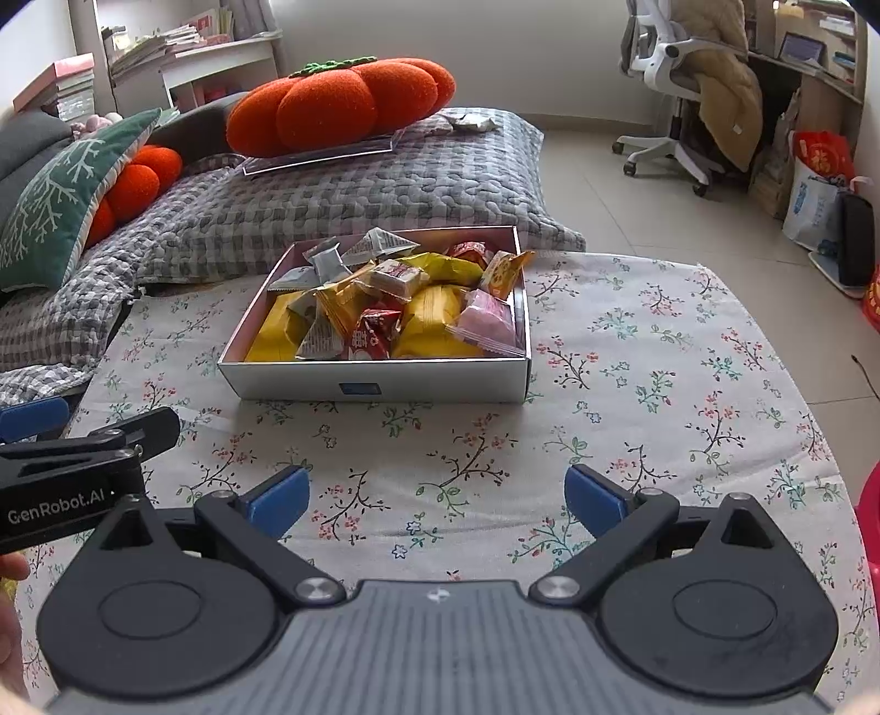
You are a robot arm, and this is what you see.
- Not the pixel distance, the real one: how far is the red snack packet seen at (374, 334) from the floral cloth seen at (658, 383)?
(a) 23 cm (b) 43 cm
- a
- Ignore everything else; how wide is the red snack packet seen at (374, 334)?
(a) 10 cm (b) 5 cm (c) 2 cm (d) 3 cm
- d
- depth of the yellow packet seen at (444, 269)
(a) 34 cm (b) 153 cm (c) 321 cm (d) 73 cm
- a
